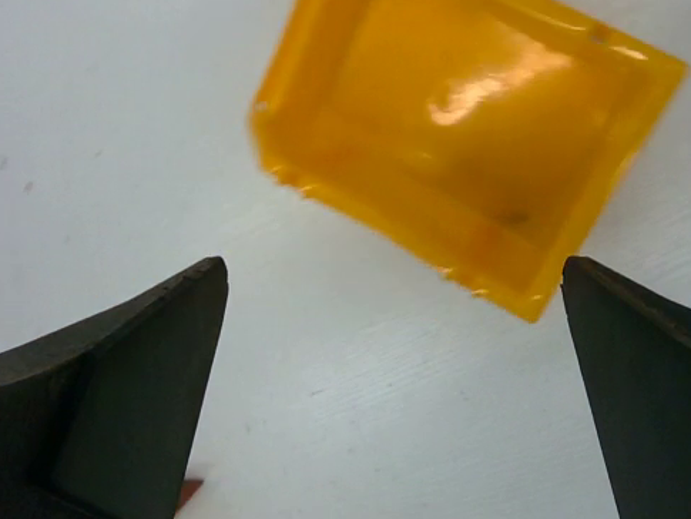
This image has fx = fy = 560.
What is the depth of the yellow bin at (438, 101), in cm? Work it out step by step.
Physical size: about 18.4 cm
Opposite edges: (286, 31), (608, 192)
Size in pixels = sqrt((608 - 286)^2 + (192 - 31)^2) = 360 px
Depth = focal length * physical size / size in pixels = 560 * 18.4 / 360 = 28.6 cm
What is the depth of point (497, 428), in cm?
33.0
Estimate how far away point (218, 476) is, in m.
0.400
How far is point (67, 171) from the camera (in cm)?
39.2
